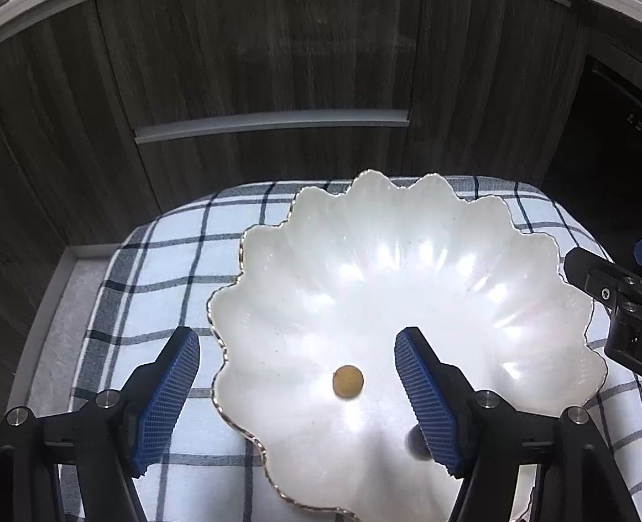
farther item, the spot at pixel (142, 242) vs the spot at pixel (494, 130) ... spot at pixel (494, 130)
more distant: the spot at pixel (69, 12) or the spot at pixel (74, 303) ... spot at pixel (74, 303)
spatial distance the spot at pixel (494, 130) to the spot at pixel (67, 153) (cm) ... 98.1
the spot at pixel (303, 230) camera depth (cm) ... 27.2
